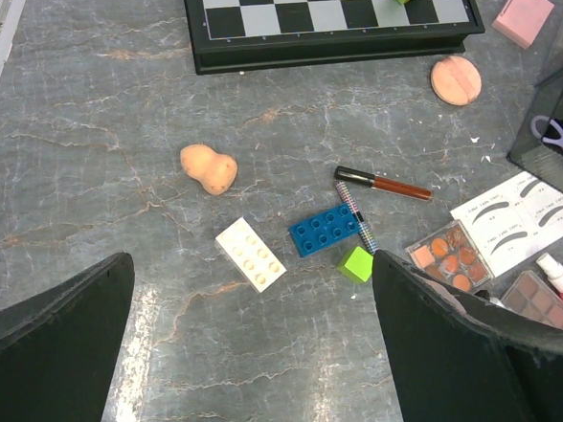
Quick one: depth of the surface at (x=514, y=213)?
45.5 centimetres
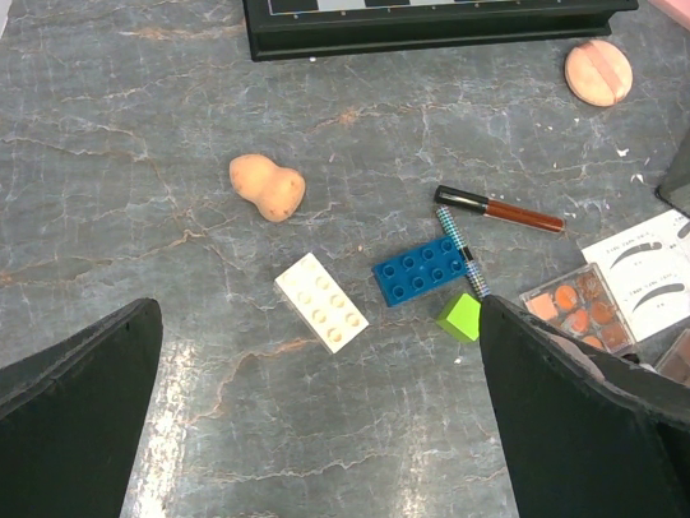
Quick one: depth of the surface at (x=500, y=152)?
44.1 centimetres
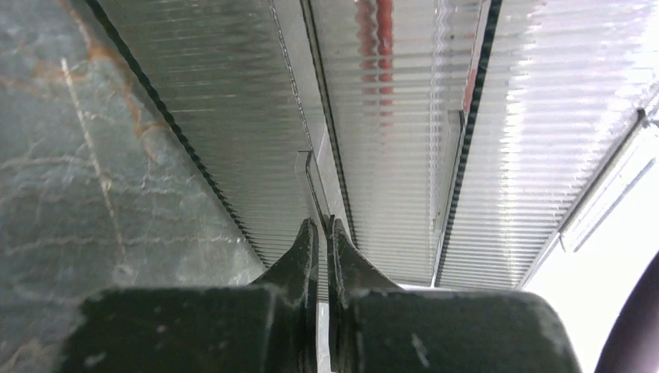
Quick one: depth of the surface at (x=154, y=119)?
12.1 centimetres
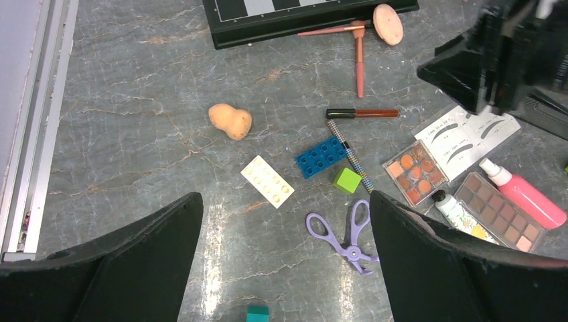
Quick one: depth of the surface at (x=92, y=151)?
35.7 centimetres
